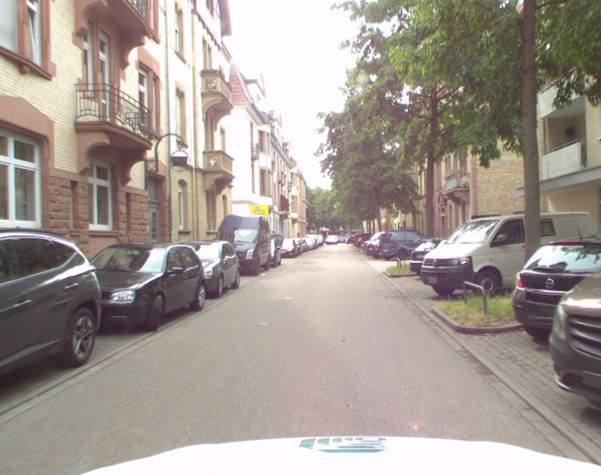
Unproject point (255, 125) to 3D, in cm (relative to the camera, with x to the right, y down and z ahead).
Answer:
(-348, -890, 4361)

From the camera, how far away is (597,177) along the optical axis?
16421 mm

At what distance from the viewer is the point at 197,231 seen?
2466cm

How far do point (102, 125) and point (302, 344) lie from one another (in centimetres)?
894

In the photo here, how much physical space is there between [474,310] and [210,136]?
21084 mm

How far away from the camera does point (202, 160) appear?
25586 millimetres

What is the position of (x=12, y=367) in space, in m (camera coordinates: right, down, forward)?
(-2.86, 1.28, 5.60)

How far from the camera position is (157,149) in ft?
64.1

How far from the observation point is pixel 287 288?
16201mm

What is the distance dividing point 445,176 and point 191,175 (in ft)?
62.2

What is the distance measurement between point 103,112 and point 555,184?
1588 cm

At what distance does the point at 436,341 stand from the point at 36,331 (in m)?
5.12

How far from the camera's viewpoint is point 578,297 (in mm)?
4278

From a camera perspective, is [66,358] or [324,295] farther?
[324,295]

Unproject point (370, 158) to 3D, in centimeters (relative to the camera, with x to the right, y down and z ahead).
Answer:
(620, -671, 4610)

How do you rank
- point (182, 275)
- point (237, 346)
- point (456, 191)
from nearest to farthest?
point (237, 346) → point (182, 275) → point (456, 191)

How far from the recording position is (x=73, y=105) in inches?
538

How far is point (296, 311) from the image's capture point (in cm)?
1114

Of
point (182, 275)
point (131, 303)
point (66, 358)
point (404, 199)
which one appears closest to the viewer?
point (66, 358)

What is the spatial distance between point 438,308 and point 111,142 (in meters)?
10.4

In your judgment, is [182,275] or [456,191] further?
[456,191]

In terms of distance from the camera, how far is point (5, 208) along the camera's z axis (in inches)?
454
